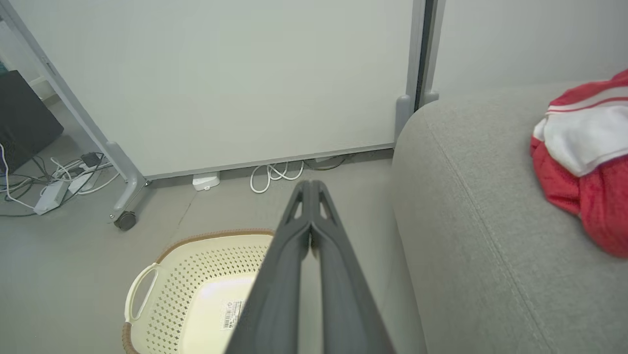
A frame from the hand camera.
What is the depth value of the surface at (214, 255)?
It's roughly 54.5 centimetres from the lens.
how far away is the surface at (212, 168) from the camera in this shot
About 84.6 centimetres.
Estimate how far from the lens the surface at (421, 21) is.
It's about 55.7 centimetres away.
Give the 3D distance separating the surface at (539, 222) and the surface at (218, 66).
Roughly 69.3 centimetres.
